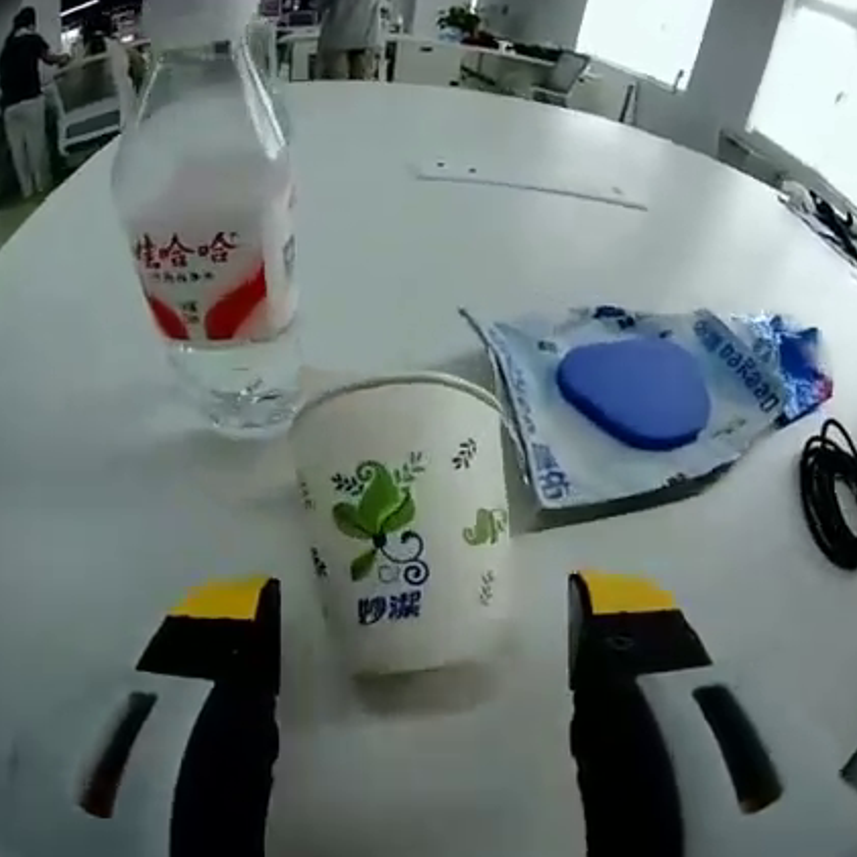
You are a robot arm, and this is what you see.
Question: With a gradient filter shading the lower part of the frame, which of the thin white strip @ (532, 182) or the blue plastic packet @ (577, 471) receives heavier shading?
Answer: the blue plastic packet

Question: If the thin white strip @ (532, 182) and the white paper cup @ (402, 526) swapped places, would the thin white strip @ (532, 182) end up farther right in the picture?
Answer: no

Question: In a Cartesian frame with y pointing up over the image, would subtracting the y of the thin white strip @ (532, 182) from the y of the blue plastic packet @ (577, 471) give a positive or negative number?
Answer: negative

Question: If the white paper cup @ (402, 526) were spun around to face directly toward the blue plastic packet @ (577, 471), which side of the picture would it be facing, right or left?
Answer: right

